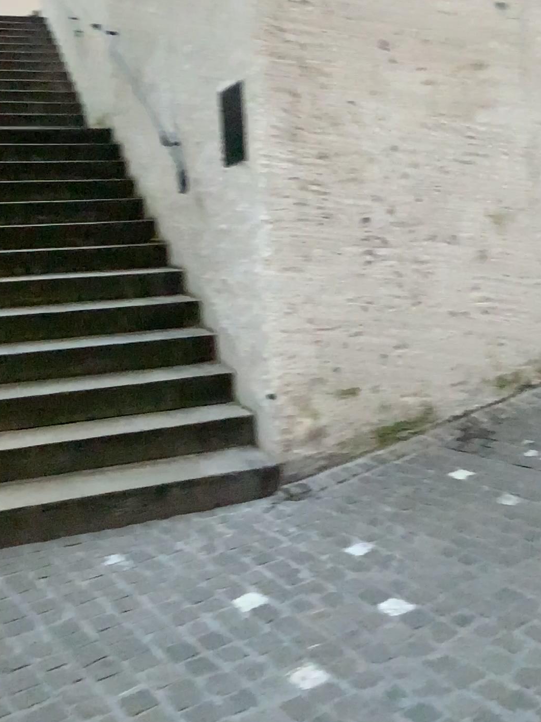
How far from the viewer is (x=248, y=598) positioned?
286cm

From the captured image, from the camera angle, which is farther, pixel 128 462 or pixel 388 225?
pixel 388 225

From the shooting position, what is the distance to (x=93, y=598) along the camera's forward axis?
2915 millimetres

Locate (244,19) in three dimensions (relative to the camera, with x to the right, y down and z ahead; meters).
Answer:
(-0.12, -1.64, 3.87)

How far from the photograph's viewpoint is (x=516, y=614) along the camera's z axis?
264cm

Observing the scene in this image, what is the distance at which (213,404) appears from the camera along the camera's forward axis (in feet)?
14.0

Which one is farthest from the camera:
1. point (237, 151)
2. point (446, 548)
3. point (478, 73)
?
point (478, 73)

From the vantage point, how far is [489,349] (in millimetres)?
4609

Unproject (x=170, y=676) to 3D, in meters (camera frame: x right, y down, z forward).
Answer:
(-0.29, 0.91, 2.44)

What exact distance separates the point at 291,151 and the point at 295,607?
205 centimetres

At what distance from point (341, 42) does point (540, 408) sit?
2.23 m

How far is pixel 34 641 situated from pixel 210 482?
126cm

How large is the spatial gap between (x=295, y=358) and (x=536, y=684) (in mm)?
1896

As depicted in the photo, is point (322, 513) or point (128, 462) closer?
point (322, 513)

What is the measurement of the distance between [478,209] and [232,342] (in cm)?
155

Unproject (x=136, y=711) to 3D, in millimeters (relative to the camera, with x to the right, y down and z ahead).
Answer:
(-362, 944, 2285)

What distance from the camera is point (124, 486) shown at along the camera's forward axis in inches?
143

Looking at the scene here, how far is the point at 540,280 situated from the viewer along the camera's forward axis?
4.86 meters

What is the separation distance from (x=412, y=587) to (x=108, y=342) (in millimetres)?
2395

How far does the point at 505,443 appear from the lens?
13.5 feet

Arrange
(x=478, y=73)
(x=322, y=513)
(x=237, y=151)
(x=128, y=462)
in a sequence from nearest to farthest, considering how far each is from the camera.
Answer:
(x=322, y=513), (x=128, y=462), (x=237, y=151), (x=478, y=73)

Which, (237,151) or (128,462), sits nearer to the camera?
(128,462)

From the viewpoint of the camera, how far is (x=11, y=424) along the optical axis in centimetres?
394
